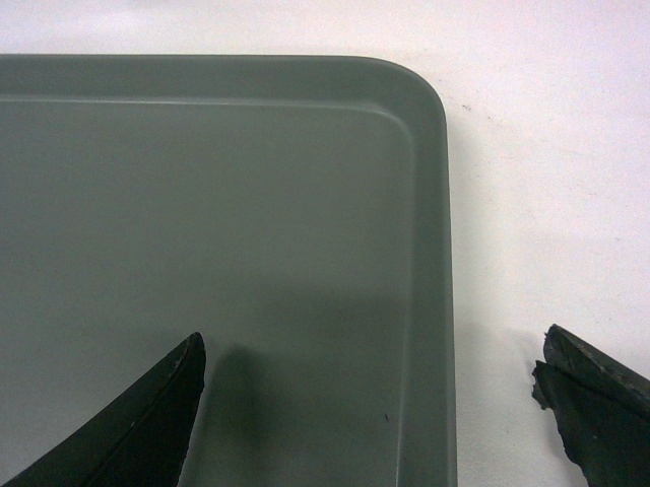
Query: Where's the tray relative to you, gripper frame, all three ways in cm? Use signs: + is left and up and forward.
Result: (3.5, 1.7, 4.7)
